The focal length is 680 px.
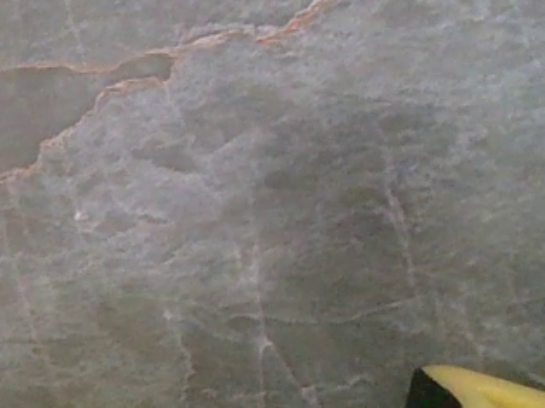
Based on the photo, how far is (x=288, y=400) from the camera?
0.101 metres

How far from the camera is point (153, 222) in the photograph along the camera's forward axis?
0.102 meters

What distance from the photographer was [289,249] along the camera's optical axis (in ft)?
0.330

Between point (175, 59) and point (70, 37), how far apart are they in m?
0.018

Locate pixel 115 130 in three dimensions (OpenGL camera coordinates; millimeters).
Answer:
(-24, 11, -102)

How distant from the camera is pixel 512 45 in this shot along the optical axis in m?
0.097

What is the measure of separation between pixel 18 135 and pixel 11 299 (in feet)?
0.086

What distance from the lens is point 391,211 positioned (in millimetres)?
99

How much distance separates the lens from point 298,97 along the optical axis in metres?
0.100

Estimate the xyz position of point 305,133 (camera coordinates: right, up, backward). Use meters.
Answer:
(0.005, 0.010, -0.100)

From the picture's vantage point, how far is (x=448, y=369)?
94mm

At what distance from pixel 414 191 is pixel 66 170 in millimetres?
52

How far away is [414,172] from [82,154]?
49 mm

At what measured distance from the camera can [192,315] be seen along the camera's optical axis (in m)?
0.102

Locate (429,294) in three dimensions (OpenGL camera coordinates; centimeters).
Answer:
(2.2, -1.2, -9.9)

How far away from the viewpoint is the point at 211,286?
102 millimetres
